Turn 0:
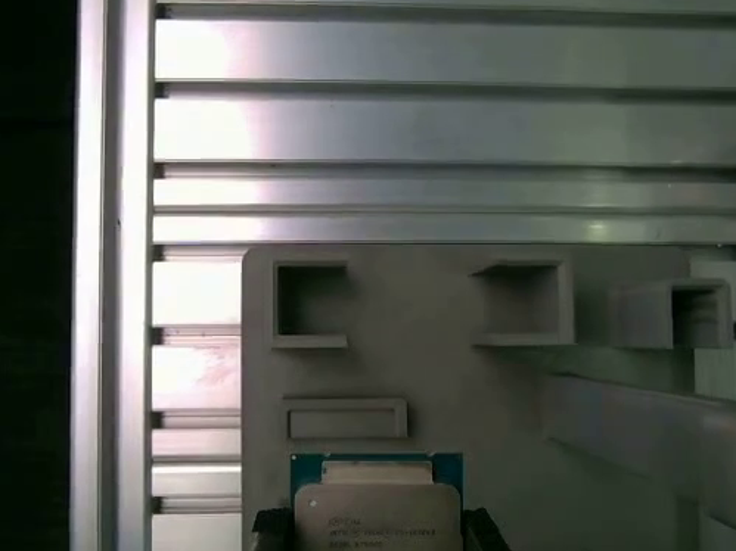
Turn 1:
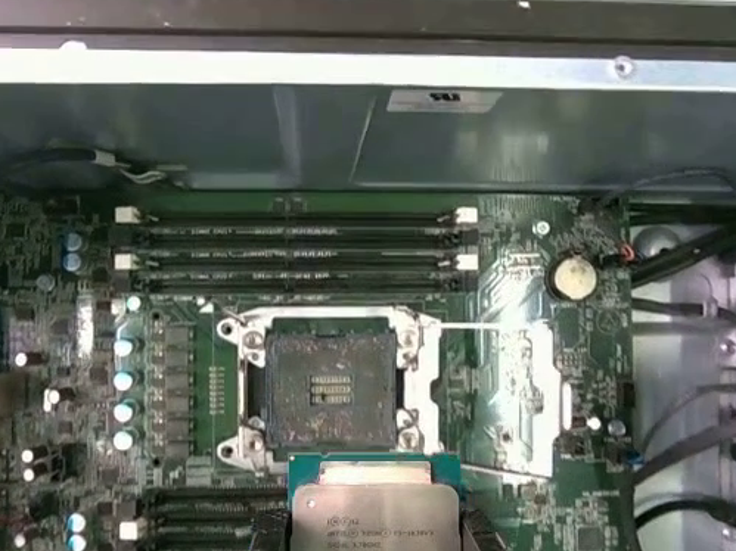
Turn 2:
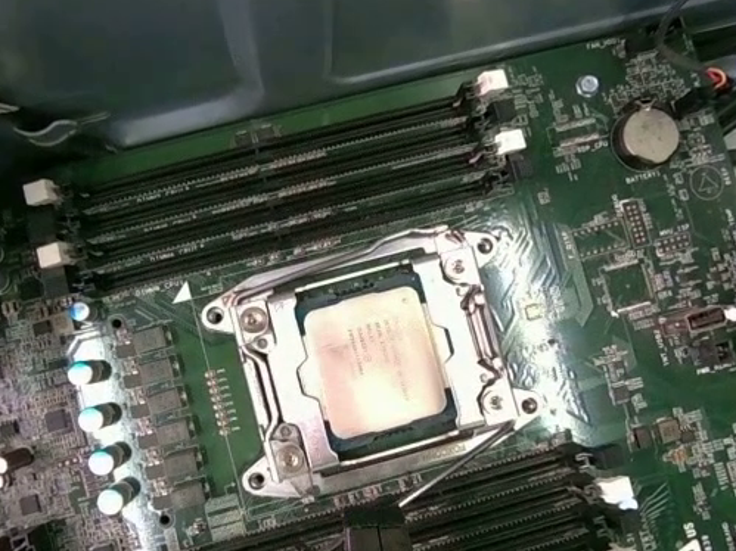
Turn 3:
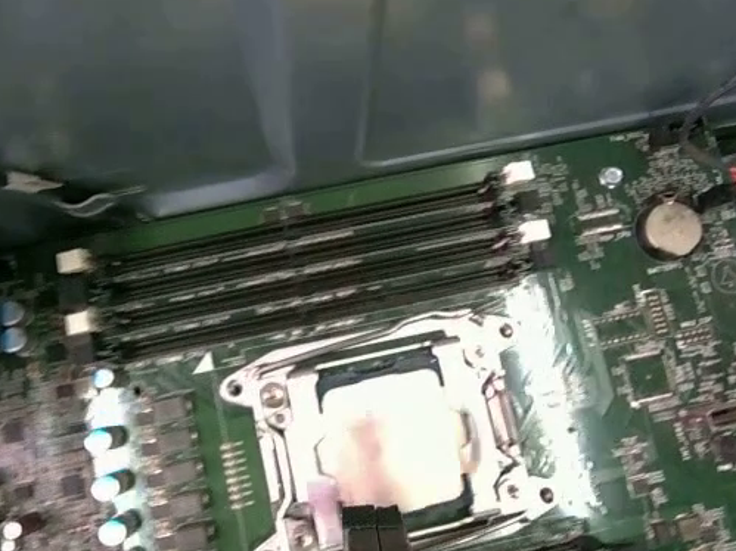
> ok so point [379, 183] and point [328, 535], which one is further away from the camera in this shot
point [379, 183]
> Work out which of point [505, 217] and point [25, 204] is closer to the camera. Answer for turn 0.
point [505, 217]
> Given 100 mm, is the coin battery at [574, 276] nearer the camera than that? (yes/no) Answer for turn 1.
no
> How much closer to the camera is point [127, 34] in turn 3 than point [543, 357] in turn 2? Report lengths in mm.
90 mm
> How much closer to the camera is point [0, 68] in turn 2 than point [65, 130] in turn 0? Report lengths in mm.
956 mm
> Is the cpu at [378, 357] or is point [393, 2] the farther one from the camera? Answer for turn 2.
the cpu at [378, 357]
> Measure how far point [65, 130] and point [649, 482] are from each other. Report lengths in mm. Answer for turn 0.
approx. 1147 mm
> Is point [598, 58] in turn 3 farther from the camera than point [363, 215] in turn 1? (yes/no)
no
